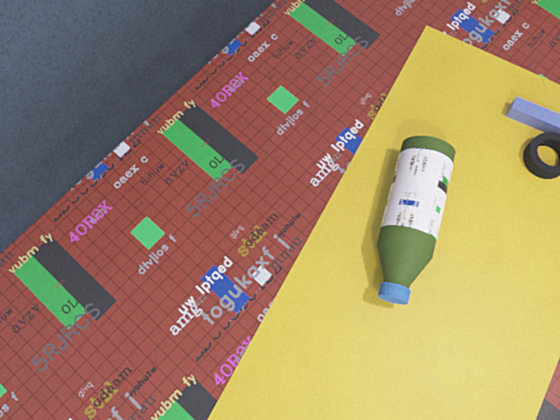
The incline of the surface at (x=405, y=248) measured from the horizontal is 26 degrees.
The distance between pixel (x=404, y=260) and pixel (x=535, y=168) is 19.6 cm.
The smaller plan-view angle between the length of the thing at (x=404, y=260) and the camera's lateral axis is 73 degrees.
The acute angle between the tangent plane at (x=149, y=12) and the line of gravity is 0 degrees.
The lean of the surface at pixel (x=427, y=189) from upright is 82 degrees.
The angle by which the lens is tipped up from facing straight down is 18 degrees.
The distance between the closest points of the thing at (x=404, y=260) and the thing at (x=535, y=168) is 8.6 cm.
